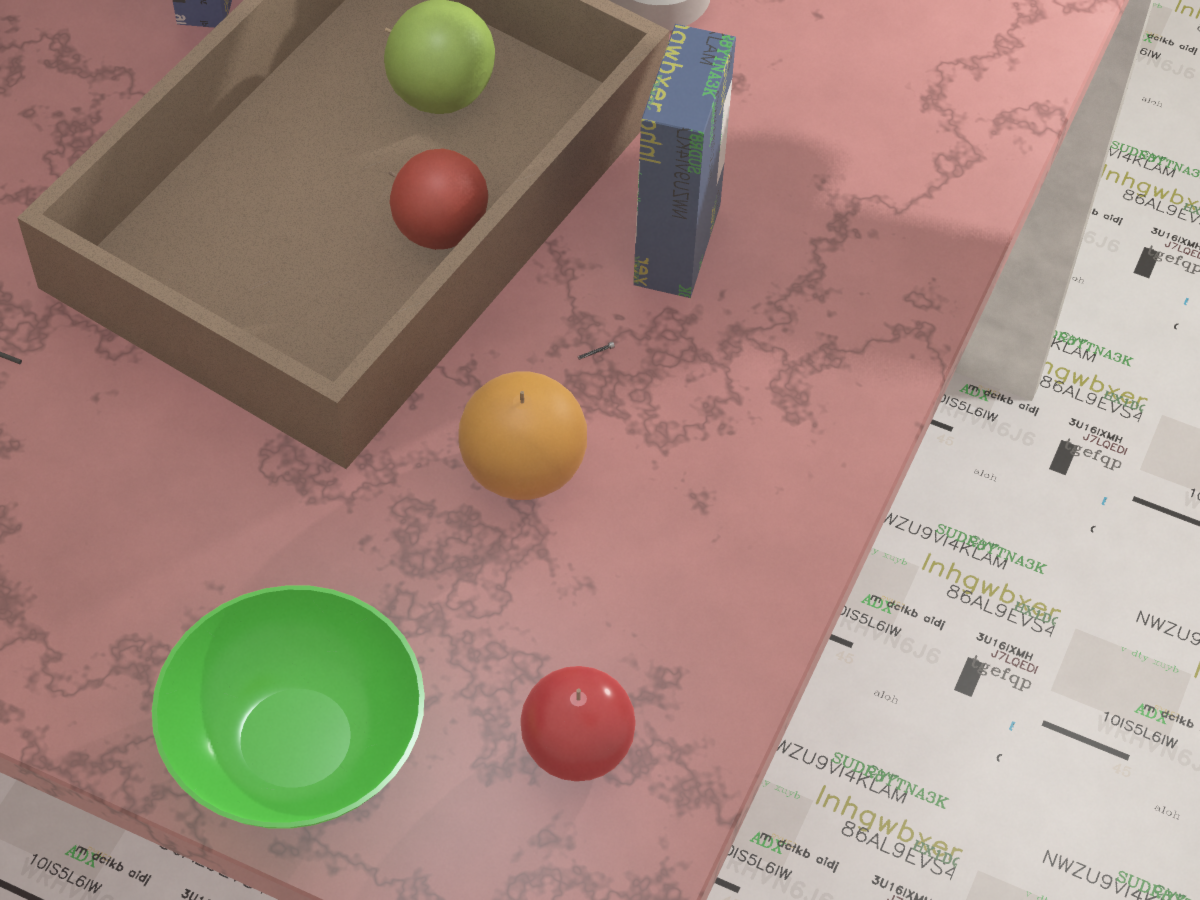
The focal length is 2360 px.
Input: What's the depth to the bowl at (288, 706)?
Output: 4.7 ft from the camera.
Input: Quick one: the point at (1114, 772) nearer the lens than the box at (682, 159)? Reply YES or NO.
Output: NO
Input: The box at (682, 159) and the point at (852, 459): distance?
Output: Roughly 0.7 ft.
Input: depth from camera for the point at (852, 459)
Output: I'd estimate 5.0 ft.
